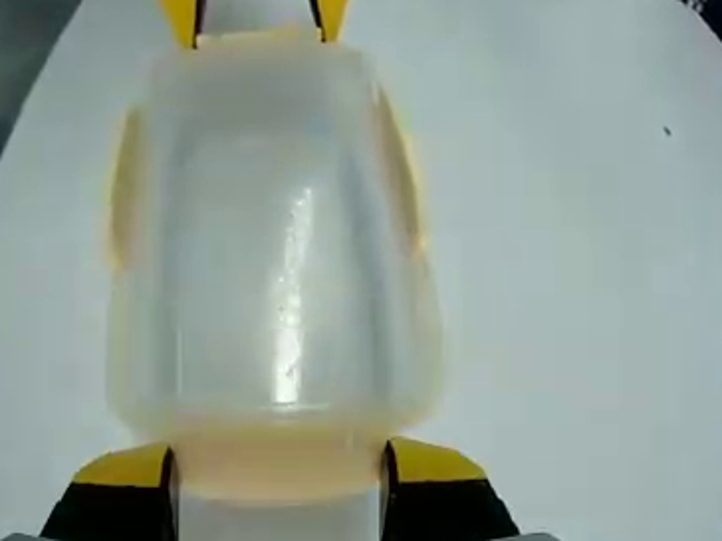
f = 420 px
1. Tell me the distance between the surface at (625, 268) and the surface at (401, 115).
~19.4 cm
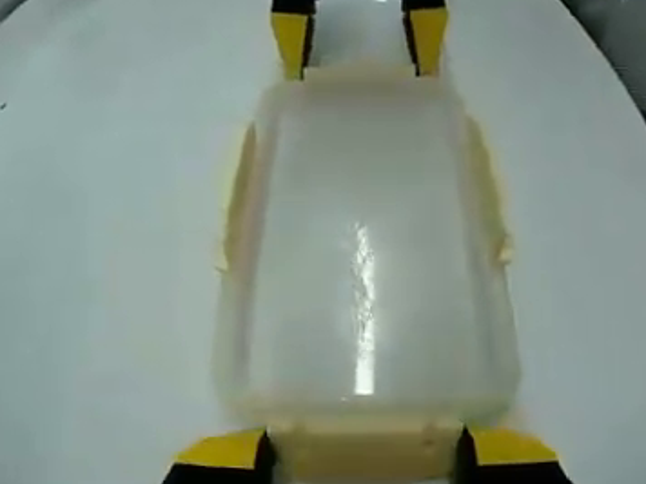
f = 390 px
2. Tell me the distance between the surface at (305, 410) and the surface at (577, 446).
~10.1 cm
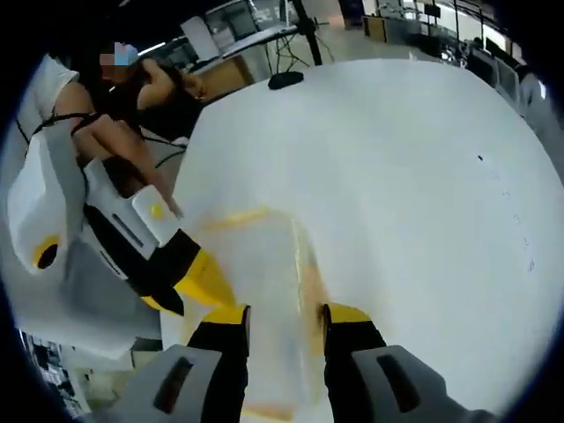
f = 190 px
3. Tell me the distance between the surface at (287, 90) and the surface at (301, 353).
~53.6 cm
